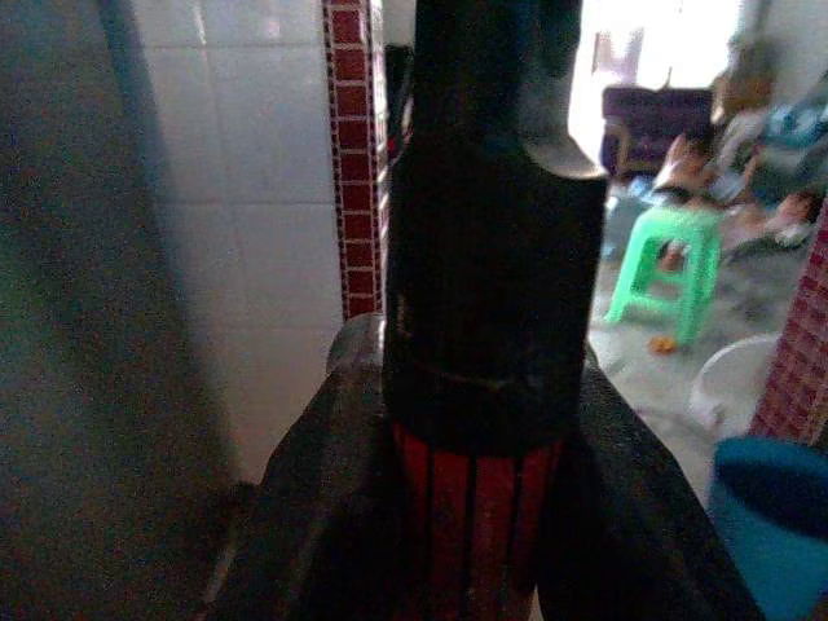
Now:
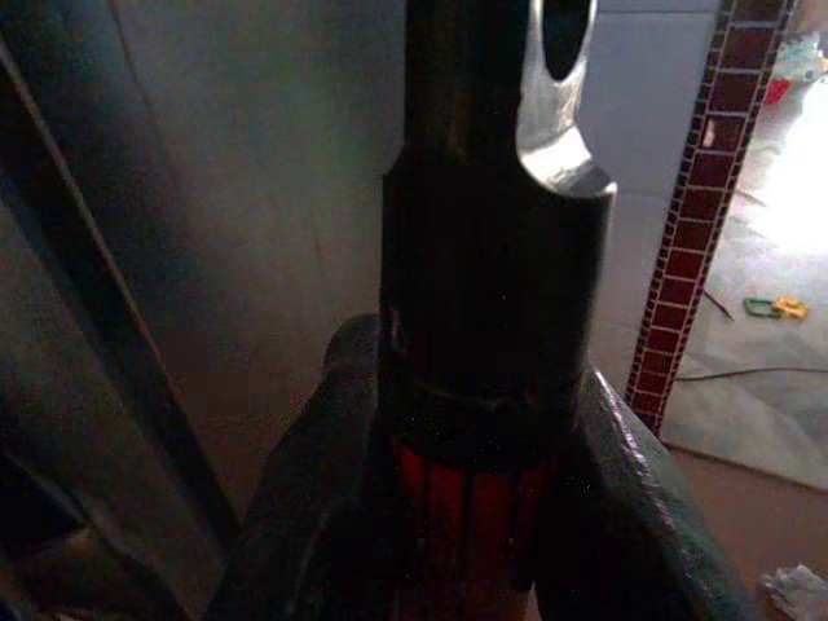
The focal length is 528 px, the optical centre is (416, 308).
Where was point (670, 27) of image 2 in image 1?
[299, 225]
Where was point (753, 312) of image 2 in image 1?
hidden
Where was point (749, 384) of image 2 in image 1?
hidden
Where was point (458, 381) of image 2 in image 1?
on the gripper
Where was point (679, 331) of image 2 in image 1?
hidden
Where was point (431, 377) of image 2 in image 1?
on the gripper
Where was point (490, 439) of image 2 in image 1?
on the gripper
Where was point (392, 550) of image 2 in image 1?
on the gripper
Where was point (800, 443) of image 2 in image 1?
hidden
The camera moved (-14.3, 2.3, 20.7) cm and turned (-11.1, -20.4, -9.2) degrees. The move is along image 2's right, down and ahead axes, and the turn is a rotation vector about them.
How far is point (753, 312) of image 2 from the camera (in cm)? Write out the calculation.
In image 1: hidden, so can't triangulate
Depth ~ 123.6 cm
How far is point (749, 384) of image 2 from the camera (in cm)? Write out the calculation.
In image 1: hidden, so can't triangulate
Depth ~ 105.2 cm
